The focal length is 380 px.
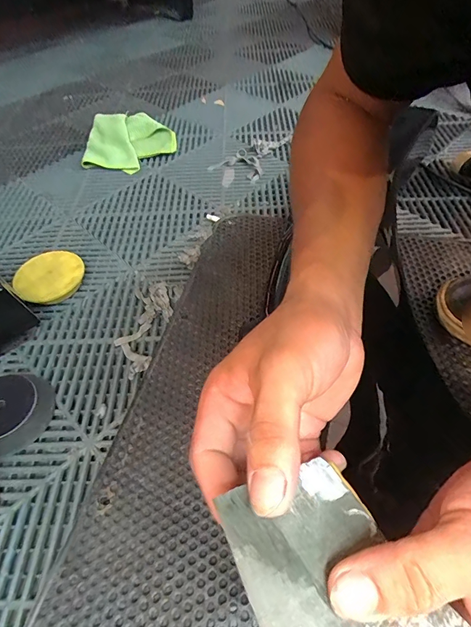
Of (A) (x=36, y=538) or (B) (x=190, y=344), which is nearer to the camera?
(A) (x=36, y=538)

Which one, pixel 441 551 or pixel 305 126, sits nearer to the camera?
pixel 441 551

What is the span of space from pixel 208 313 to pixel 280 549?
0.378m

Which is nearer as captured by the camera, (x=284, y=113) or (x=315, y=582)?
(x=315, y=582)

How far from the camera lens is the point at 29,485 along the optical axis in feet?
1.296

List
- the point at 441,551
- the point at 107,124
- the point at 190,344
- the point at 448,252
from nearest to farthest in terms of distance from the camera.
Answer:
the point at 441,551
the point at 190,344
the point at 448,252
the point at 107,124

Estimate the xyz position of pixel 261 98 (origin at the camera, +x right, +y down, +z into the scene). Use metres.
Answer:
(0.067, -0.549, 0.966)

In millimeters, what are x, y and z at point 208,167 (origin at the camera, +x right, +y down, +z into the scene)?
(-54, -292, 756)

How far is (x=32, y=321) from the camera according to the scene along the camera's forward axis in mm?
481

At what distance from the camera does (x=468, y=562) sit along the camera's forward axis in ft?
0.427

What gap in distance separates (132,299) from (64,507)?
280 mm

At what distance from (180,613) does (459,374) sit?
1.234ft

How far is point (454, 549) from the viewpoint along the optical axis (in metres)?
0.133

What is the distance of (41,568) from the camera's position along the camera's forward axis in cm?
35.0

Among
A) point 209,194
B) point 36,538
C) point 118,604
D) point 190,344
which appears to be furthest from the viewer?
point 209,194

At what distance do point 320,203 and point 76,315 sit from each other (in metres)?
0.403

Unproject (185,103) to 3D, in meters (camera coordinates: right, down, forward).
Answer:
(-0.129, -0.539, 0.971)

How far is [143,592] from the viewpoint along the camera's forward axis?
12.70 inches

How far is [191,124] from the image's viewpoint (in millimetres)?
879

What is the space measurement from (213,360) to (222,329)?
4.9 cm

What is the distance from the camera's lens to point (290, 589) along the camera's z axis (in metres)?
0.143

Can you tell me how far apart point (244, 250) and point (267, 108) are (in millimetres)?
536

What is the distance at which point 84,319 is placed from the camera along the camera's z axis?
1.751 feet
